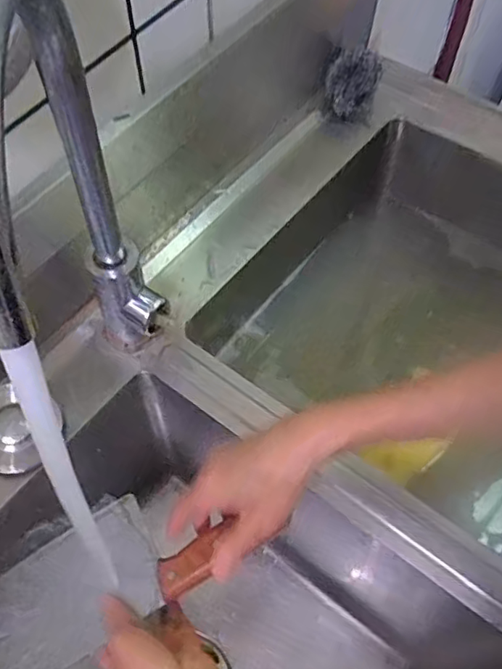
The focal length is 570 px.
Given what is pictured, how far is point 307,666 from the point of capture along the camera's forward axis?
638 mm

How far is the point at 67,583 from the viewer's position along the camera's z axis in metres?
0.454

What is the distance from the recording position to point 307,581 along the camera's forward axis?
2.229ft

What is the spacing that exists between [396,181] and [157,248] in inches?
14.43

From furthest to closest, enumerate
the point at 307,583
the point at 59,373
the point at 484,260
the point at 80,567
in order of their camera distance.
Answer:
the point at 484,260, the point at 307,583, the point at 59,373, the point at 80,567

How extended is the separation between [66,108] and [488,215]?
0.603m

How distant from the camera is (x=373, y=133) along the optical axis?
0.784 meters

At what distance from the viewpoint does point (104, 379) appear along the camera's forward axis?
556mm

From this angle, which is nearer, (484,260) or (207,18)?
(207,18)

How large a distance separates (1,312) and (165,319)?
0.289 metres

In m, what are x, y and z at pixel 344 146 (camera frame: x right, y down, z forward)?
(0.119, -0.239, 0.810)

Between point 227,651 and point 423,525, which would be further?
point 227,651

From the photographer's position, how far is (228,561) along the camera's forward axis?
0.389 meters

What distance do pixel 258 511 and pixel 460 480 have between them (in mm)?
351

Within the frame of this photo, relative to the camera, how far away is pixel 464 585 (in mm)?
450

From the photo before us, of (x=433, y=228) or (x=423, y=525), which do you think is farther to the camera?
(x=433, y=228)

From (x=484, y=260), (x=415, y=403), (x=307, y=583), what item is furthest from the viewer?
(x=484, y=260)

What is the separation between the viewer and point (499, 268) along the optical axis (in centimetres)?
80.2

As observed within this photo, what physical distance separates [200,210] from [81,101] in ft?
1.057

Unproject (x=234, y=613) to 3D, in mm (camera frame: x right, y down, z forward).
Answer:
(-20, 344, 665)

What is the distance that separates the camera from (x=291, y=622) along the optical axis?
0.663 m

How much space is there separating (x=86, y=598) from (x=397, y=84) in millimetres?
690

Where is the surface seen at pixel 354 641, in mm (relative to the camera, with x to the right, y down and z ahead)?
(123, 364, 648)
